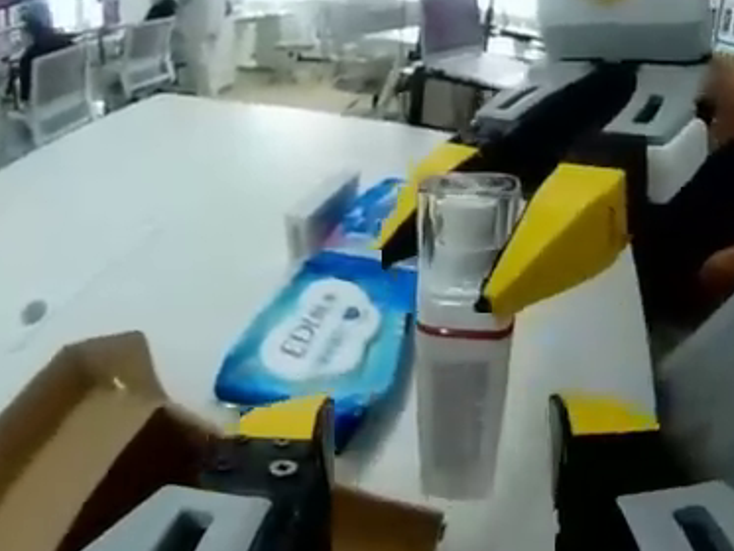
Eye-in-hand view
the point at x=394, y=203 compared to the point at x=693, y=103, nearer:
the point at x=693, y=103
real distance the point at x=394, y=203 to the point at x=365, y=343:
18 cm
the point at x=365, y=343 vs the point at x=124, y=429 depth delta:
12 cm
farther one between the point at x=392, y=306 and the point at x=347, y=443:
the point at x=392, y=306
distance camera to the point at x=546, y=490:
24 cm
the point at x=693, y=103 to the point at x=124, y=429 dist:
29 cm
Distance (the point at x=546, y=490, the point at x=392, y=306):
19 cm
